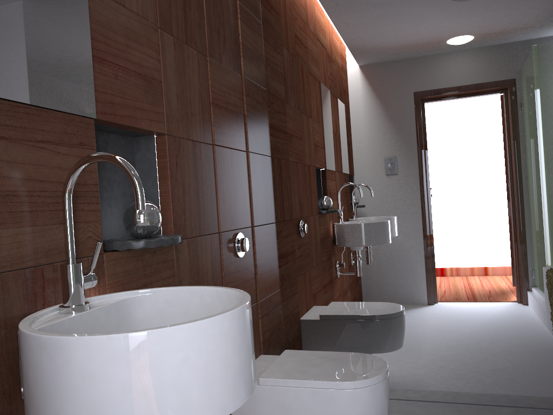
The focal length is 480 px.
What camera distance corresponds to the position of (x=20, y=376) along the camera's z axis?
0.85 m

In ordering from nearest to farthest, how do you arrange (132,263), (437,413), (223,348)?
(223,348) → (132,263) → (437,413)

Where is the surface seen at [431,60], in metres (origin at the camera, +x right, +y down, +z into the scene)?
(0.67, -0.63, 2.06)

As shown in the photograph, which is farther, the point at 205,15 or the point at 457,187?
the point at 457,187

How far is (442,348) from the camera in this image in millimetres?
2080

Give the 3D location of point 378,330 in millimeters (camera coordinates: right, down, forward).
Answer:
(460, 558, 2165)

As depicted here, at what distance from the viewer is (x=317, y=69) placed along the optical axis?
87.3 inches

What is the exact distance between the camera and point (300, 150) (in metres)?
2.26

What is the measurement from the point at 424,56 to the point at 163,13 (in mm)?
1158

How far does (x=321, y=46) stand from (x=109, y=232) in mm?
1374

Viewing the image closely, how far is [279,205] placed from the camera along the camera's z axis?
90.4 inches

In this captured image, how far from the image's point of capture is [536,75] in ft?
6.35

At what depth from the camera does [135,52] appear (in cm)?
130

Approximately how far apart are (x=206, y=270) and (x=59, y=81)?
795 mm

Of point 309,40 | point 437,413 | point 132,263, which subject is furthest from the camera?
point 309,40

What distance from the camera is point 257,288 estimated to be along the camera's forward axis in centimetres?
203

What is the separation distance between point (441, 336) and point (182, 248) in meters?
1.25

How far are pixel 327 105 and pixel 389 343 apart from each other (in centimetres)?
112

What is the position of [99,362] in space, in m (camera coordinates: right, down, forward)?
(-0.26, 0.23, 0.70)

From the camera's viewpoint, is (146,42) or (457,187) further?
(457,187)

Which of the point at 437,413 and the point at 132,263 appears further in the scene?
the point at 437,413

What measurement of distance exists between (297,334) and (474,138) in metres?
1.19

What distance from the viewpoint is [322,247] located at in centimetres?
224
